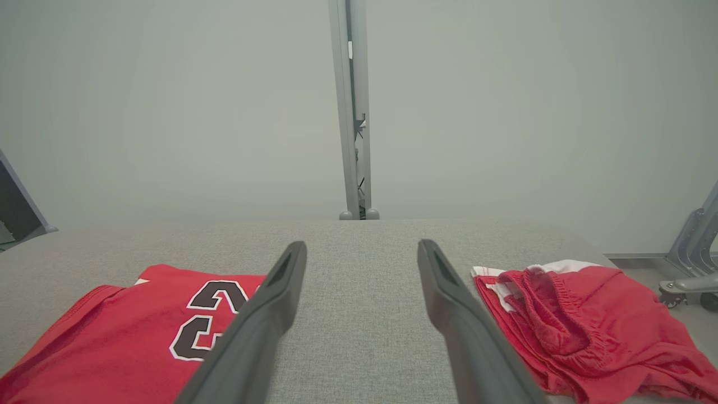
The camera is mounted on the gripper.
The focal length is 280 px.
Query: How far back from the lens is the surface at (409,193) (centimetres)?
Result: Approximately 76.7 cm
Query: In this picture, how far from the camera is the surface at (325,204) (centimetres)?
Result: Approximately 79.3 cm
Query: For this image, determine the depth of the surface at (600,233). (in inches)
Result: Approximately 30.4 in
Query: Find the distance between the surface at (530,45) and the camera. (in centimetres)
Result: Approximately 58.5 cm
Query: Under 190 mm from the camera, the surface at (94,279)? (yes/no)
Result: No
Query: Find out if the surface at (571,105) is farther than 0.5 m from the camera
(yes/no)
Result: Yes
